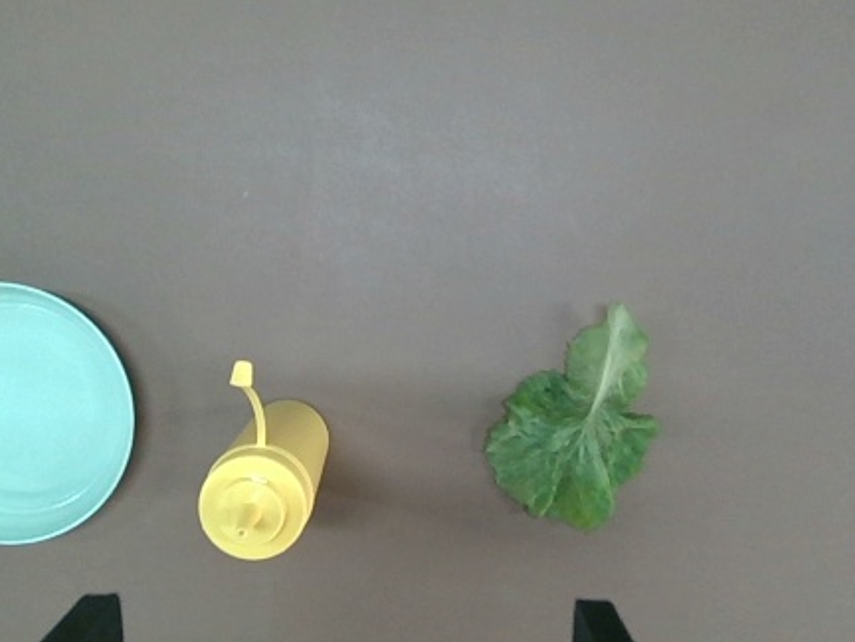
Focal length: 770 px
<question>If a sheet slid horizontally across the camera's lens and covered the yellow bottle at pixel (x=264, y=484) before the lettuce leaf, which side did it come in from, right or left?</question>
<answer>left</answer>
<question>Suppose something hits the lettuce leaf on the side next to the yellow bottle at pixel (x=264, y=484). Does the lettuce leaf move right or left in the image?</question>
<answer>right</answer>
